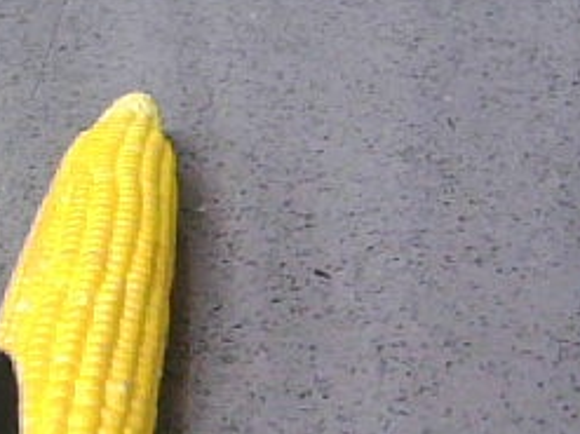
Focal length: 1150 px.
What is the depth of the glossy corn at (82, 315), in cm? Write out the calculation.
Physical size ≈ 4.7 cm
Endpoints: (4, 306), (165, 326)
Size in the image = √((165 − 4)² + (326 − 306)²) = 162 px
Depth = focal length × physical size ÷ size in the image = 1150 × 4.7 ÷ 162 = 33.4 cm
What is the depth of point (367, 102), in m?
0.484
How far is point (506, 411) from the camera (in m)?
0.353
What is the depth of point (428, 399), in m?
0.357
